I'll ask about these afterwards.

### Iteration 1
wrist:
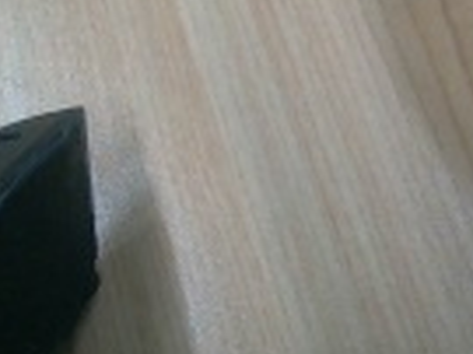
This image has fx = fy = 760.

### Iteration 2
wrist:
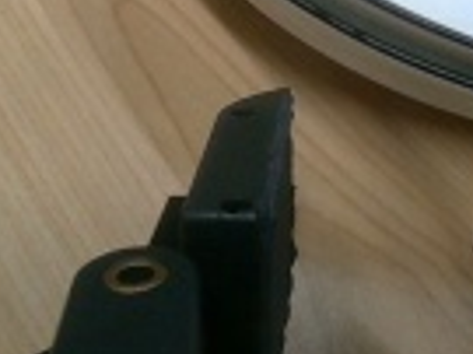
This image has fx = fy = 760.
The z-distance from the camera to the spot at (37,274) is twelve centimetres.
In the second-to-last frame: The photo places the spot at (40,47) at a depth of twelve centimetres.
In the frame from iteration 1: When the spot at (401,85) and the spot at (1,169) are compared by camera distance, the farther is the spot at (401,85).
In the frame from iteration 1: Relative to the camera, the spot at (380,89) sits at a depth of eleven centimetres.
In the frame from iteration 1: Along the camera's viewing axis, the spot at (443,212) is ten centimetres out.
